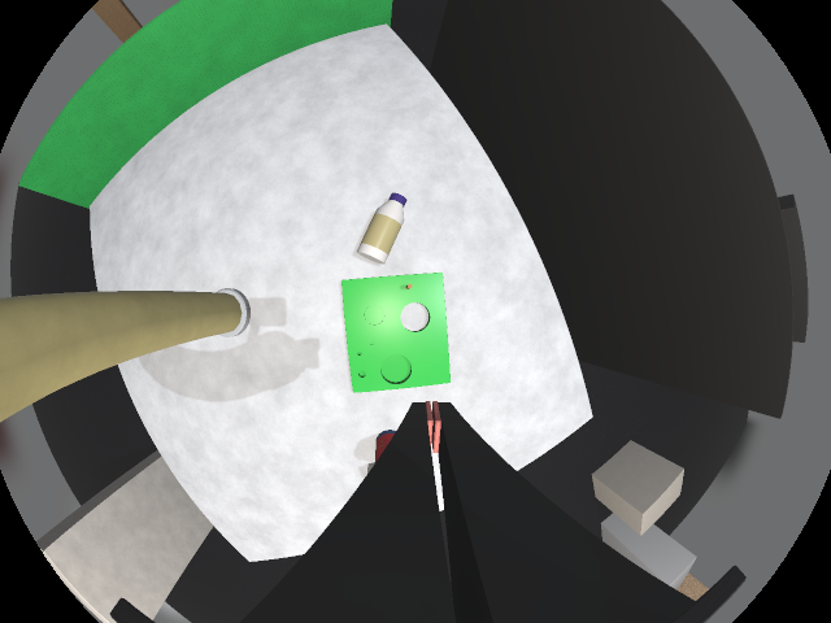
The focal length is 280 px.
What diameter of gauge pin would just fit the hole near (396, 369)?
5.4 centimetres
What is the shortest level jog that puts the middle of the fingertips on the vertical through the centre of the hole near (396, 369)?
6.4 centimetres
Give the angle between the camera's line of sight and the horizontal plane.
83°
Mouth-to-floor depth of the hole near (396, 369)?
1.6 centimetres
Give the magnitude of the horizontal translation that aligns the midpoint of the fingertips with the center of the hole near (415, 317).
4.3 centimetres
